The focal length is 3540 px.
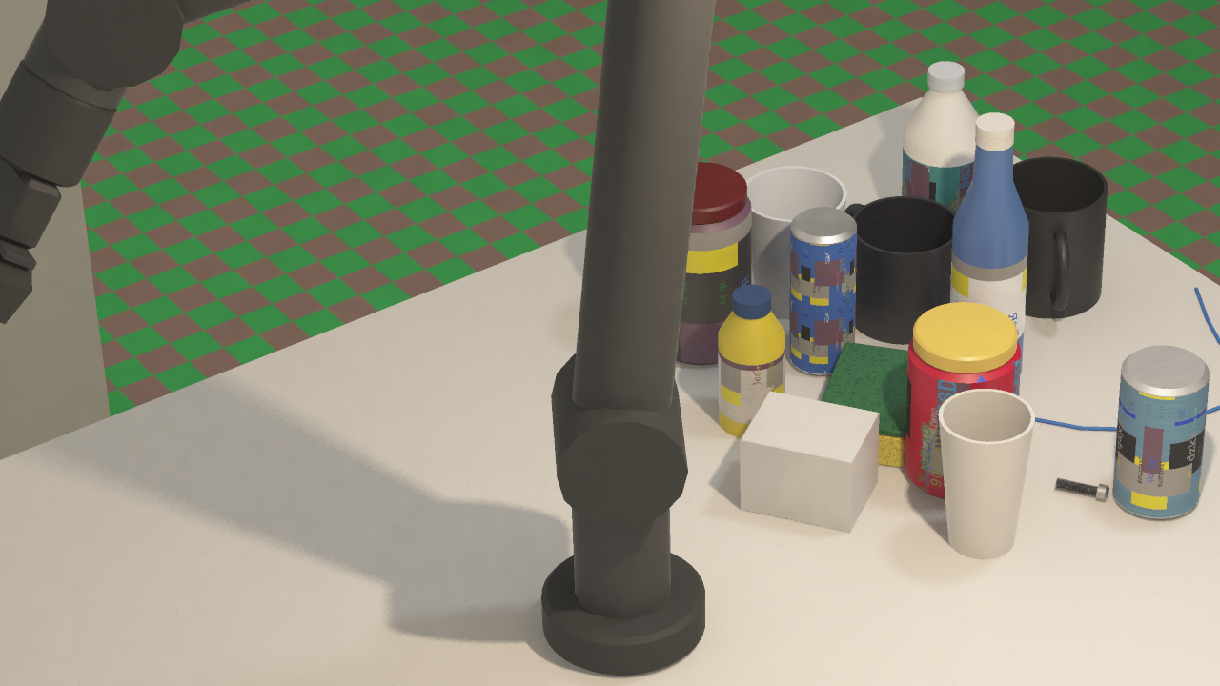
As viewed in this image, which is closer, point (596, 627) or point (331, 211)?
point (596, 627)

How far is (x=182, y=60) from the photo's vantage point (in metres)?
4.703

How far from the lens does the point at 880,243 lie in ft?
9.689

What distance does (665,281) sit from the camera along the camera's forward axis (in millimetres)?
2409

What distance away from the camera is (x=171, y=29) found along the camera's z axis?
7.662ft

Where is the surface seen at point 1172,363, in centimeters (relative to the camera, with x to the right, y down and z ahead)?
(42.4, 1.5, 266.4)

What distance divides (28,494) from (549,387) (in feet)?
1.401

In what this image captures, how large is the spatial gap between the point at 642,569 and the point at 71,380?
59.57 inches

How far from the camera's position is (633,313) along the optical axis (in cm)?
241.7

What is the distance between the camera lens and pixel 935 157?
9.610 ft

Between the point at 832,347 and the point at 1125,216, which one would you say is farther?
the point at 1125,216

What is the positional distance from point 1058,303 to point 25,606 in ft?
2.852

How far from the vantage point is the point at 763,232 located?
9.496 ft

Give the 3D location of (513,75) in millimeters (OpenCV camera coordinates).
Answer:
(-127, -351, 4648)

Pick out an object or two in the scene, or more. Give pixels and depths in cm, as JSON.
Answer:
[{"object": "bottle", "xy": [749, 358], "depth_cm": 276.2}, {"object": "mug", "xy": [1062, 234], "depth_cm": 287.6}]

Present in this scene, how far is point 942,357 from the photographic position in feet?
8.722

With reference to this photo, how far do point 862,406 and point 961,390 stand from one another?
0.132 m
